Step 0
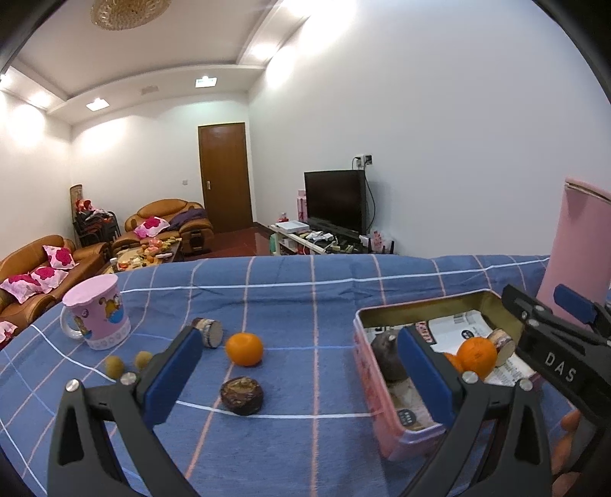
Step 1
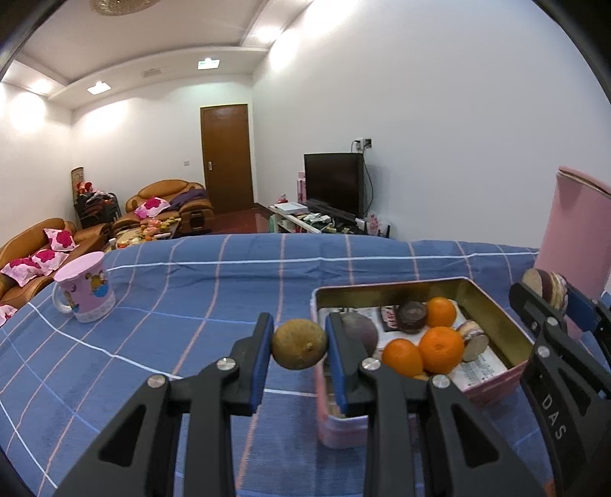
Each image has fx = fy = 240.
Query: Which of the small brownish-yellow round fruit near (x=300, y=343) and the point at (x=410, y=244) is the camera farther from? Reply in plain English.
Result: The point at (x=410, y=244) is more distant.
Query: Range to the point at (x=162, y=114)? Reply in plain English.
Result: Around 304.6 cm.
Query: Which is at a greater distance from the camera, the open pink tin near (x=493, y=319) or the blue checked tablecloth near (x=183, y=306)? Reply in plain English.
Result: That would be the blue checked tablecloth.
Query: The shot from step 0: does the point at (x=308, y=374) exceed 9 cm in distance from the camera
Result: yep
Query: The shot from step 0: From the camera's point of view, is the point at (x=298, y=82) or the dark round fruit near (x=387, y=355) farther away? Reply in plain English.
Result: Farther: the point at (x=298, y=82)
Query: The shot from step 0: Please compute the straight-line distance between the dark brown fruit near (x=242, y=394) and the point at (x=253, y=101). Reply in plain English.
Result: Looks like 451.9 cm.
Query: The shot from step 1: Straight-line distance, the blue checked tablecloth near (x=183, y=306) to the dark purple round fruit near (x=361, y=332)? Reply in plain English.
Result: 23.2 cm
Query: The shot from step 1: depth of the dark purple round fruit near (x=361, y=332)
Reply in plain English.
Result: About 18.3 cm.
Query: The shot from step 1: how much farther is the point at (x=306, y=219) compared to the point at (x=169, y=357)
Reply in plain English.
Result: 167.6 cm, approximately.
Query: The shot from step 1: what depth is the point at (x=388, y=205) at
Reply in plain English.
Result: 145.2 cm.
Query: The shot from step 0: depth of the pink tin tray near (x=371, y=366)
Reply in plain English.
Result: Somewhere near 16.7 cm.
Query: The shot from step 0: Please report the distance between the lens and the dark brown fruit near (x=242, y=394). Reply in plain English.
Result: Roughly 16.9 cm.
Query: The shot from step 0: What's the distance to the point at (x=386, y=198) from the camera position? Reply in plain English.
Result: Close to 146.3 cm.
